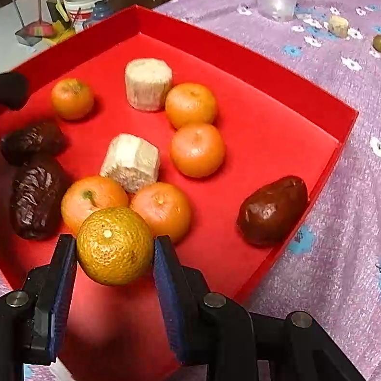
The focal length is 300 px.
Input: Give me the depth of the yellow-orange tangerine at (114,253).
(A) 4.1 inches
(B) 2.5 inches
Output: A
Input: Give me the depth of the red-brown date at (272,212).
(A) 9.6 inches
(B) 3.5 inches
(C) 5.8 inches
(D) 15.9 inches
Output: C
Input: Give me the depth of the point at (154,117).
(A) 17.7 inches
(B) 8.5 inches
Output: B
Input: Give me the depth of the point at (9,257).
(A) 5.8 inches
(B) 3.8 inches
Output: A
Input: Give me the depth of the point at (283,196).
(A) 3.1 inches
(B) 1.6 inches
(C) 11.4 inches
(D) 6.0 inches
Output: D
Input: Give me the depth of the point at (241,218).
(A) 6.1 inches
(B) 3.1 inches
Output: A
